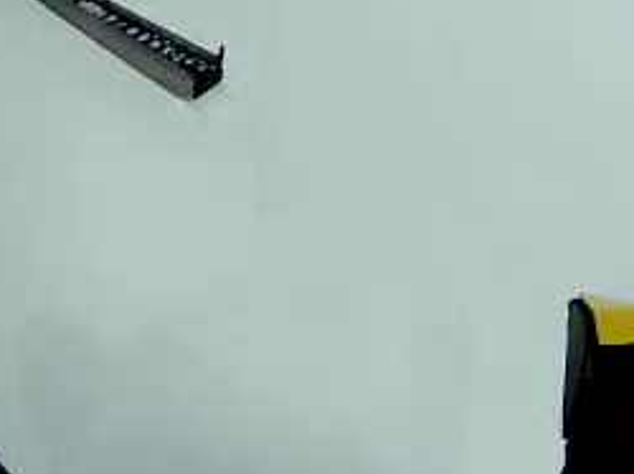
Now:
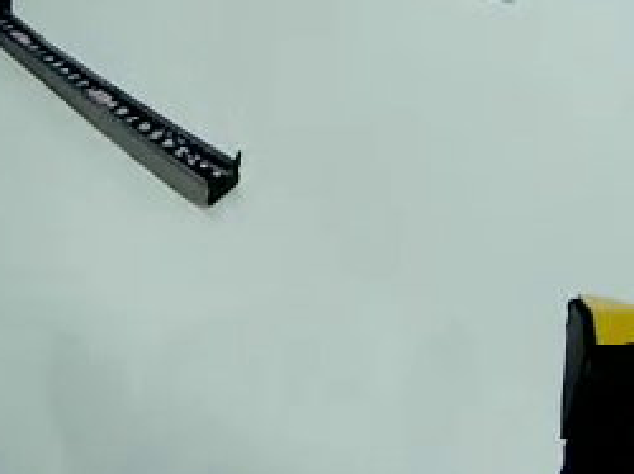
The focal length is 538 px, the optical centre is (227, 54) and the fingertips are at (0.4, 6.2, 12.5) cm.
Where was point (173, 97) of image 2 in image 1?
[160, 13]
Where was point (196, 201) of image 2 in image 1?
[181, 95]
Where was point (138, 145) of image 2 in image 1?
[126, 48]
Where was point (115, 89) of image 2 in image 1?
[104, 1]
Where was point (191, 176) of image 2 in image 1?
[176, 71]
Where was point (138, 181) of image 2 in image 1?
[125, 85]
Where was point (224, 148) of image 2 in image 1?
[208, 46]
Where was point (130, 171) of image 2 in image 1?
[118, 75]
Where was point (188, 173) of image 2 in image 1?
[174, 69]
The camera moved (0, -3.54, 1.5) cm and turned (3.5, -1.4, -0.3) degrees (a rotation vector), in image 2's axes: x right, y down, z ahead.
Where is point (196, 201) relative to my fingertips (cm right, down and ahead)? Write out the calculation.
In image 1: (181, 95)
Lens distortion: small
Corrected for the turn = (181, 95) rotated by (-3.5, 1.4, 0.3) degrees = (194, 128)
Shift in y = 128 − 201 = -73 px
Pixels from centre = 128 − 54 = 74 px
Depth = (focal length × move down − pixels from centre × move ahead) ÷ shift = (538 × (-3.54) − 74 × 1.5) ÷ (-73) = (-1904.52 − 111) ÷ (-73) = -2015.52 ÷ (-73) = 27.6 cm
Right of the camera ≈ -1.6 cm
Down from the camera ≈ 7.7 cm
From the fingertips = (right, down, depth) − fingertips = (-1.6, 7.7, 27.6) − (0.4, 6.2, 12.5) = (-2.0, 1.5, 15.1) cm
Between the fingers? no
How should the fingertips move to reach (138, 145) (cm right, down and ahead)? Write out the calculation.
In image 1: (126, 48)
Lens distortion: small
Corrected for the turn = (126, 48) rotated by (-3.5, 1.4, 0.3) degrees = (139, 80)
Shift in y = 80 − 145 = -65 px
Pixels from centre = 80 − 54 = 26 px
Depth = (focal length × move down − pixels from centre × move ahead) ÷ shift = (538 × (-3.54) − 26 × 1.5) ÷ (-65) = (-1904.52 − 39) ÷ (-65) = -1943.52 ÷ (-65) = 29.9 cm
Right of the camera = (x − centre x) × depth ÷ focal length = (138 − 227) × 29.9 ÷ 538 = -4.9 cm
Down from the camera = (y − centre y) × depth ÷ focal length = (145 − 54) × 29.9 ÷ 538 = 5.1 cm
From the fingertips = (right, down, depth) − fingertips = (-4.9, 5.1, 29.9) − (0.4, 6.2, 12.5) = (-5.3, -1.1, 17.4) cm
Between the fingers? no
